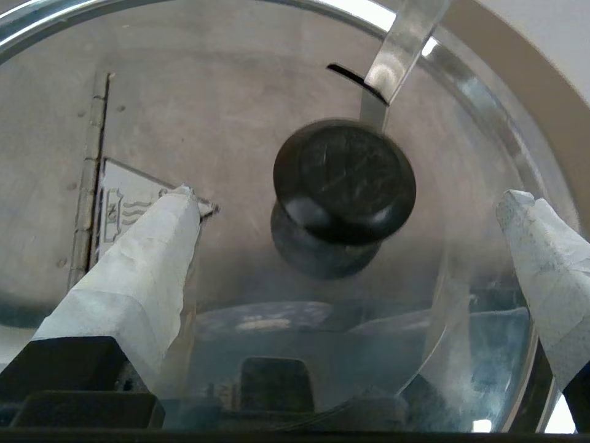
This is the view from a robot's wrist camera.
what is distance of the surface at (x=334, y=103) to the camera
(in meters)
Roughly 0.167 m.
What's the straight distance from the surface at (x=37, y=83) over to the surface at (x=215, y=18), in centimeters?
It's about 7.5 cm.
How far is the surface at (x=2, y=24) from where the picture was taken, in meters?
That's 0.154 m.
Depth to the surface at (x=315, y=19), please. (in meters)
That's 0.180 m.
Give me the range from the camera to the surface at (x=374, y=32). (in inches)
About 7.1 in.
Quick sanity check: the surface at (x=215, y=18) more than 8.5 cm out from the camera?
Yes
